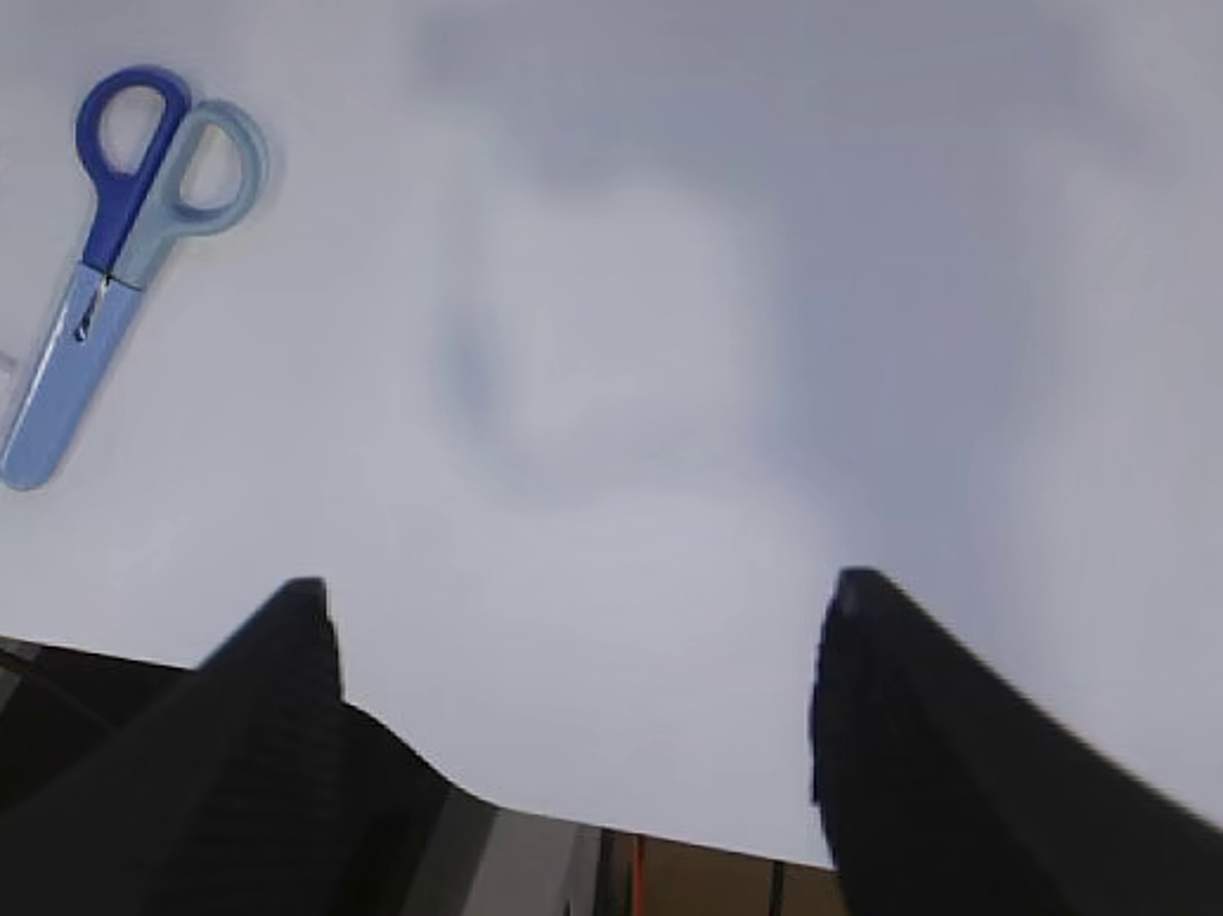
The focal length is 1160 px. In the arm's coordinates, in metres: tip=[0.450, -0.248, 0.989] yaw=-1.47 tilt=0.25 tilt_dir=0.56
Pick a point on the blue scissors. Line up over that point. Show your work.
Blue scissors: at (143, 216)
Going straight down, the gripper lands at: (637, 309)
Gap right in the image ~ -0.132 m
Gap up in the image ~ 0.023 m
Image right, in the arm's axes = (cos(yaw), sin(yaw)) = (cos(-1.47), sin(-1.47)) = (0.101, -0.995)
Image up, in the arm's axes = (-sin(yaw), cos(yaw)) = (0.995, 0.101)
Move = gap right * image right + gap up * image up = -0.132 * (0.101, -0.995) + 0.023 * (0.995, 0.101) = (0.010, 0.134) m
New position = tip + move = (0.450, -0.248) + (0.010, 0.134) = (0.460, -0.114) m
Distance to move = sqrt(0.010**2 + 0.134**2) = 0.134 m
Lined up before moving (within 0.02 m)? 0.134 >= 0.02, so no
